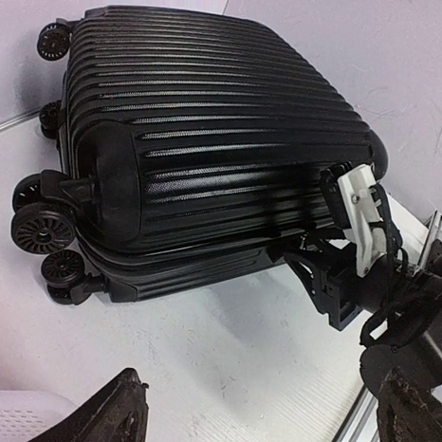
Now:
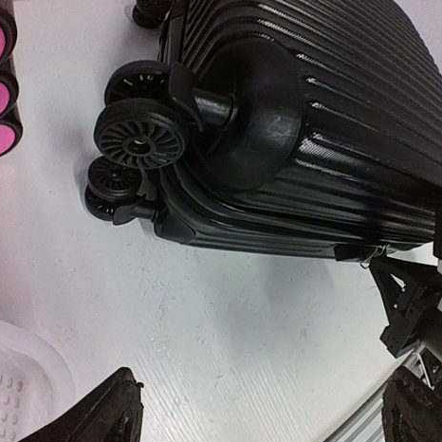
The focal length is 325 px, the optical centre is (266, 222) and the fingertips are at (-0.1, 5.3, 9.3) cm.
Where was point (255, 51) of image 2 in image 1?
[97, 135]
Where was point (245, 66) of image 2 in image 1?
[95, 149]
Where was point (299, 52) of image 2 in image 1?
[133, 119]
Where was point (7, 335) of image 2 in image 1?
[25, 399]
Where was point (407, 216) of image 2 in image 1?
[301, 202]
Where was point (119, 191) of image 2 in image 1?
[68, 276]
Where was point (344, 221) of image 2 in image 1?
[244, 229]
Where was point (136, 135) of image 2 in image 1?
[36, 230]
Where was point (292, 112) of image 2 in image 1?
[127, 169]
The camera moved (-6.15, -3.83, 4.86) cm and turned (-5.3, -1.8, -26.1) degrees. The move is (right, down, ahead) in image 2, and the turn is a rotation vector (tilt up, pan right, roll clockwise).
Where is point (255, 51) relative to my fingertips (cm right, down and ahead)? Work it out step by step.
In image 1: (97, 135)
Lens distortion: too large to triangulate
Estimated depth ~ 16.2 cm
Right of the camera ~ -0.6 cm
Down from the camera ~ -9.4 cm
Offset = (right, down, depth) - fingertips = (-0.6, -9.4, 16.2) - (-0.1, 5.3, 9.3) = (-0.5, -14.7, 6.9) cm
Between the fingers? no
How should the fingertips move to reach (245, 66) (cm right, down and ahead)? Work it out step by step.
In image 1: (95, 149)
Lens distortion: too large to triangulate
Estimated depth ~ 16.0 cm
Right of the camera ~ -1.1 cm
Down from the camera ~ -8.3 cm
Offset = (right, down, depth) - fingertips = (-1.1, -8.3, 16.0) - (-0.1, 5.3, 9.3) = (-1.0, -13.6, 6.7) cm
Between the fingers? no
